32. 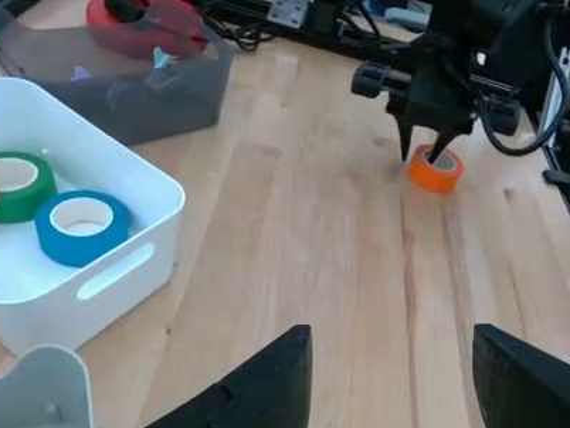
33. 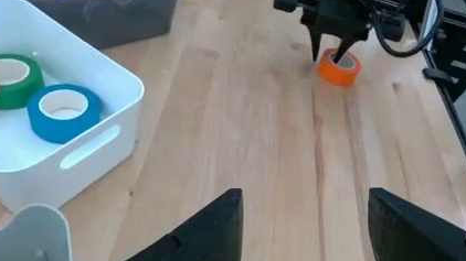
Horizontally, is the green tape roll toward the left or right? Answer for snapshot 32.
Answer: left
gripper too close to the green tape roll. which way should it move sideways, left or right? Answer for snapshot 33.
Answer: right
